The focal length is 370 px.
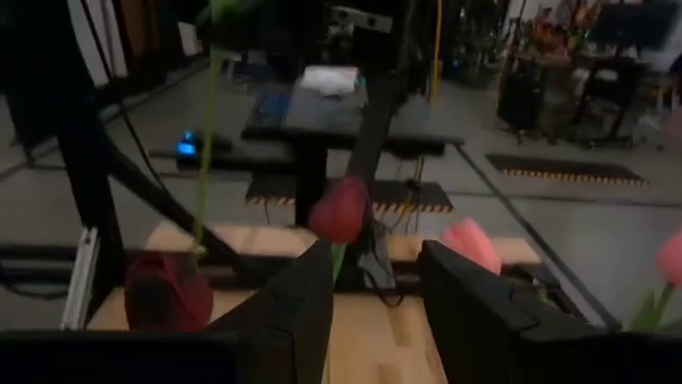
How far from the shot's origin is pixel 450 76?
5.726 m

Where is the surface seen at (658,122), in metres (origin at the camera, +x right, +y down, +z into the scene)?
(3.694, -0.808, 4.215)

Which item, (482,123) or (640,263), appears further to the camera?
(482,123)

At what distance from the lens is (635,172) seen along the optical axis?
3.416 meters

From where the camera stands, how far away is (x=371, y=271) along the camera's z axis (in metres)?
0.611

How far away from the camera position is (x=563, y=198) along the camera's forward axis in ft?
9.350

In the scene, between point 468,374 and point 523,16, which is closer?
point 468,374

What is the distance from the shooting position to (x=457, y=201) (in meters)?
2.675

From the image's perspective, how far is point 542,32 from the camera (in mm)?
4667

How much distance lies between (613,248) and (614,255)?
0.305 feet

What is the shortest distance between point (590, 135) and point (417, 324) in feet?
14.841

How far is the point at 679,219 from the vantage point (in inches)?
105.60

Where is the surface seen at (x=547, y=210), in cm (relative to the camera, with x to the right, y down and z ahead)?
(150.4, 13.3, 266.9)

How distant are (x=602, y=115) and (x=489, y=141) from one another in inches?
58.49

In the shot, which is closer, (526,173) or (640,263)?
(640,263)

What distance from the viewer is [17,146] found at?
2828 millimetres

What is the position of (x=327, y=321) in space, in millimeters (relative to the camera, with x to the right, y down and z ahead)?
(-3, 32, 91)

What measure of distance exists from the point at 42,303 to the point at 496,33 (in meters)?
5.738

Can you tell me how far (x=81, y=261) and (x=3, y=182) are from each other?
2622mm

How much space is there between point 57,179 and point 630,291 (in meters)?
3.560

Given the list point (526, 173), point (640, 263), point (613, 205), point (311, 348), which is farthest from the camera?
point (526, 173)

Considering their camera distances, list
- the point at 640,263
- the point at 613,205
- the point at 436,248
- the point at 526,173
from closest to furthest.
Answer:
the point at 436,248 < the point at 640,263 < the point at 613,205 < the point at 526,173

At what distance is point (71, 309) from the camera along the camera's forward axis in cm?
49.0
